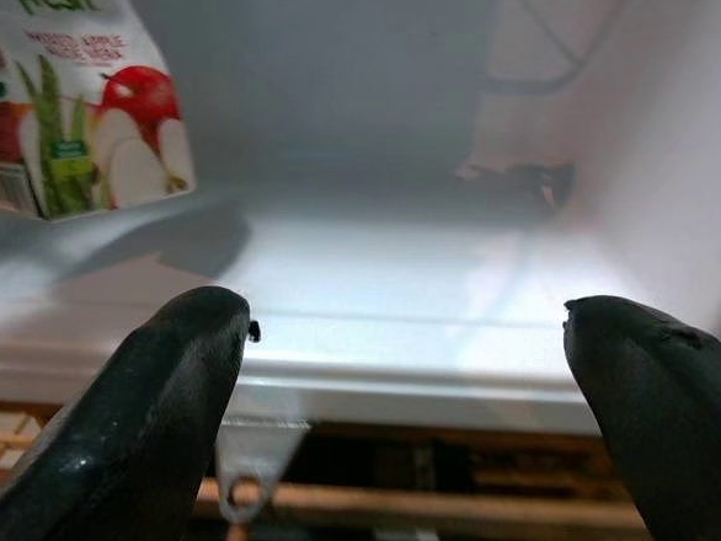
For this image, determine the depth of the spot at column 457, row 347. 20.9 cm
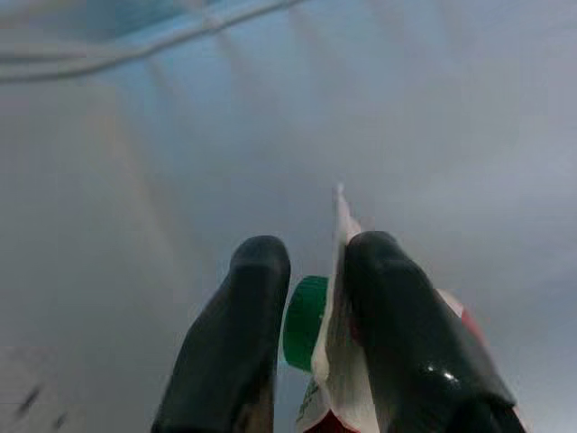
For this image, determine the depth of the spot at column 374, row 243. 8.4 cm
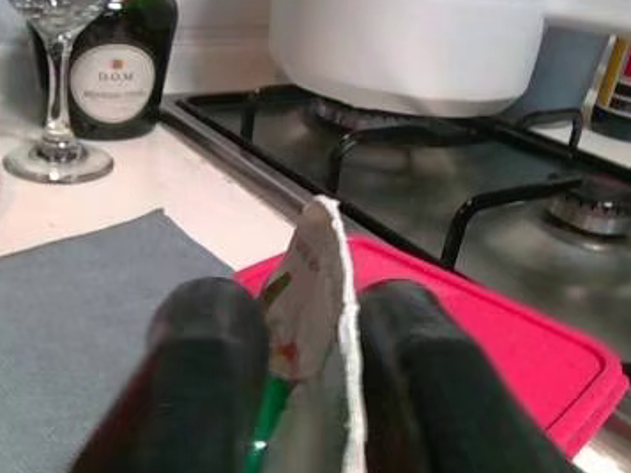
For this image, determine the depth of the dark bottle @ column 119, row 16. 42.9 cm
